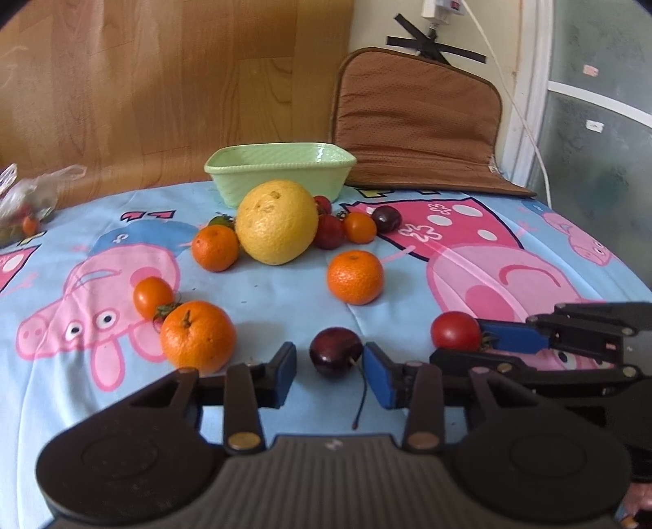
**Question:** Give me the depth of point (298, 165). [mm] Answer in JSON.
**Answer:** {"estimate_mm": 297}

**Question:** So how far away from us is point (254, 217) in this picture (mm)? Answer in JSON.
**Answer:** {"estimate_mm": 211}

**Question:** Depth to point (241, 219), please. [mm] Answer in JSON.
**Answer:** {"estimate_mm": 218}

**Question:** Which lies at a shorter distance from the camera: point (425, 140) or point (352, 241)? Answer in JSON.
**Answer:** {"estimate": "point (352, 241)"}

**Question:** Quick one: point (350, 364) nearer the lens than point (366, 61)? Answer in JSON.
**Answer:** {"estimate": true}

